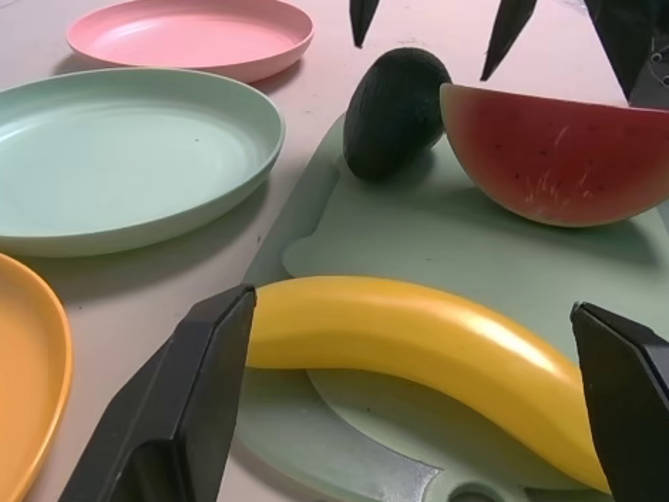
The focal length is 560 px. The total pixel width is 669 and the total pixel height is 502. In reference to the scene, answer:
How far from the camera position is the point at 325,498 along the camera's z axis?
0.169m

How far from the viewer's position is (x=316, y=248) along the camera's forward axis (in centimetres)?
26.8

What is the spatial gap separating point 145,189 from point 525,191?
0.199m

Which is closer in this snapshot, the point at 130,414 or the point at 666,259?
the point at 130,414

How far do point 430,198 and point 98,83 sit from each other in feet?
0.759

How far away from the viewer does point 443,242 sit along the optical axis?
27.4 cm

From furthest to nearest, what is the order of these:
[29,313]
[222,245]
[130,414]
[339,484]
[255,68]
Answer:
1. [255,68]
2. [222,245]
3. [29,313]
4. [339,484]
5. [130,414]

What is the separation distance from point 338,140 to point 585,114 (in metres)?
0.159

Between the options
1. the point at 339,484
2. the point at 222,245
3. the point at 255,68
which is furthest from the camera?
the point at 255,68

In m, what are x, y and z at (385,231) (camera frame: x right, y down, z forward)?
(0.026, -0.010, 0.282)

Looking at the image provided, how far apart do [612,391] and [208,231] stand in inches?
8.69

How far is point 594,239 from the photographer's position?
0.273 m

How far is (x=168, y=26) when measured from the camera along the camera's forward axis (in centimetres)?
51.6

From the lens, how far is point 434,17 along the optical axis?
0.589 meters

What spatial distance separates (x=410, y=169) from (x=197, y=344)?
0.254m

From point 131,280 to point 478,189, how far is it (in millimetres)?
188

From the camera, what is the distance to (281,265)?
25.8cm

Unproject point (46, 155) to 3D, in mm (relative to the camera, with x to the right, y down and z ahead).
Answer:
(-164, -54, 333)

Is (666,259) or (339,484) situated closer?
(339,484)

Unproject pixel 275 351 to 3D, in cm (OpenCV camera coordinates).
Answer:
(-2.0, 3.4, 18.7)

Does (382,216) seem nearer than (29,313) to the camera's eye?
No

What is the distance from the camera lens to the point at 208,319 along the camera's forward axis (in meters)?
0.102

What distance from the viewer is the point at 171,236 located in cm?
26.6
